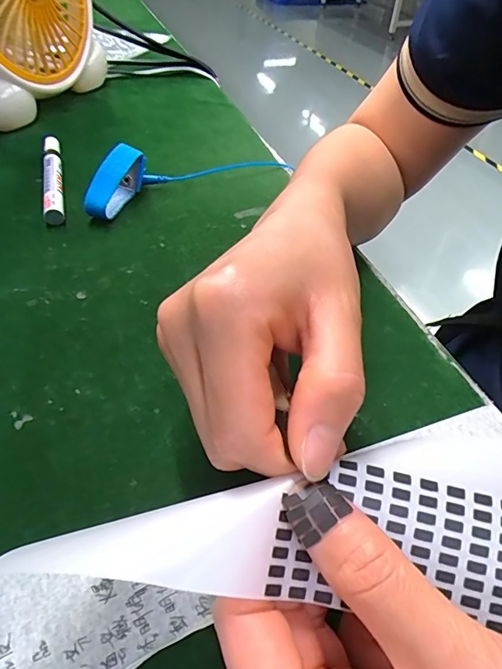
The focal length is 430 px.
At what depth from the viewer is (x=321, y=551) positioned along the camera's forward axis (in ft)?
0.379

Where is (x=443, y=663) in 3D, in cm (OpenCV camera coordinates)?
(4.1, 7.1, 9.2)

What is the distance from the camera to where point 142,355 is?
25.3 cm

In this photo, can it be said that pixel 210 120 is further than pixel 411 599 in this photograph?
Yes

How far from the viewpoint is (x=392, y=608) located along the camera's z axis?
10.0 centimetres

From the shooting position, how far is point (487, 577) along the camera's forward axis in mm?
127

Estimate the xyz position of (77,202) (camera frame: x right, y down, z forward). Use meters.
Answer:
(-0.151, -0.115, 0.370)

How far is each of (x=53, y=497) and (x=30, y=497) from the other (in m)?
0.010

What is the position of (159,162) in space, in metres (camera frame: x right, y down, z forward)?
(-0.091, -0.170, 0.420)

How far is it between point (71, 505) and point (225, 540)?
0.338 feet

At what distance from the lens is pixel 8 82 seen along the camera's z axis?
429 mm

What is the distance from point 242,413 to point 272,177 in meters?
0.336

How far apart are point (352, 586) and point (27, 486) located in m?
0.159

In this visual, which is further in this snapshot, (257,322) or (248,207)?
(248,207)

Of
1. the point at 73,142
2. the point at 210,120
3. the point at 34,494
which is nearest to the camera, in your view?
the point at 34,494

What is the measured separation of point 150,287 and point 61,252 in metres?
0.078

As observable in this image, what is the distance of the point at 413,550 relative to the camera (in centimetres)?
12.8

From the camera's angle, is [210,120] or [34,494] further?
[210,120]

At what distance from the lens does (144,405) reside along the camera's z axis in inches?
9.03

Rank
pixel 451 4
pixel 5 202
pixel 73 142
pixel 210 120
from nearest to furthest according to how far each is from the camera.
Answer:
1. pixel 451 4
2. pixel 5 202
3. pixel 73 142
4. pixel 210 120

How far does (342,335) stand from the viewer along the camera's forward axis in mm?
137

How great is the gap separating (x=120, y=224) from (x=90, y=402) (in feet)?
0.557

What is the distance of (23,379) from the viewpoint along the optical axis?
237 millimetres
